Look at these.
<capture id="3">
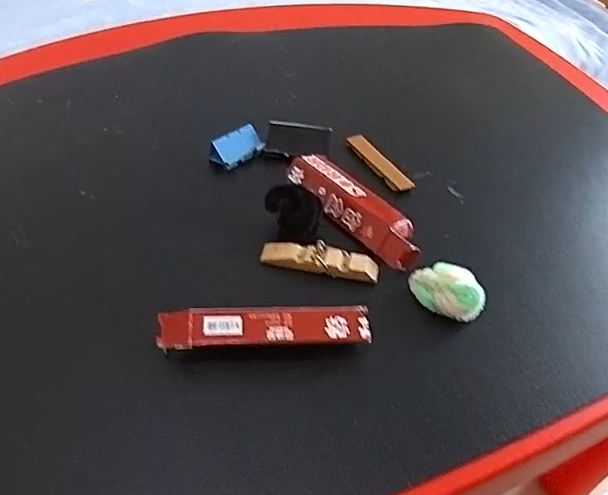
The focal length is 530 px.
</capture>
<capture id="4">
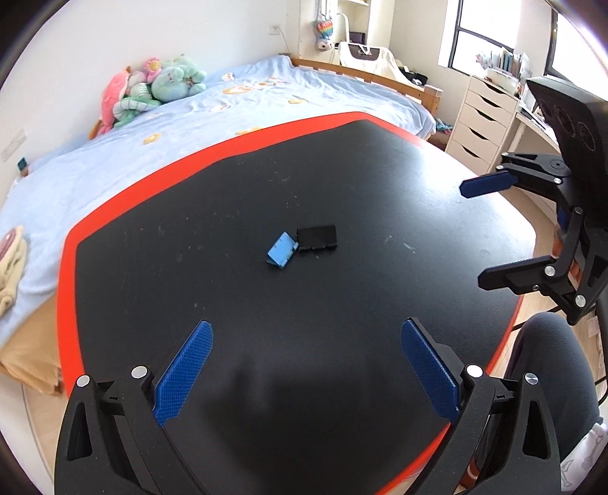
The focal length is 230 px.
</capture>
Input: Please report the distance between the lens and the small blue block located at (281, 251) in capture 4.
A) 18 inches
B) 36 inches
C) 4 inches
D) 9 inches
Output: D
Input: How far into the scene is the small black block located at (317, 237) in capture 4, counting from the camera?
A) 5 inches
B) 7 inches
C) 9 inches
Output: C
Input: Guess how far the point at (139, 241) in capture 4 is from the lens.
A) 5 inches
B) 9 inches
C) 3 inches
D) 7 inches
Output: B
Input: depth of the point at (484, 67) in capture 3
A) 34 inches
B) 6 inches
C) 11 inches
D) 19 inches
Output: D
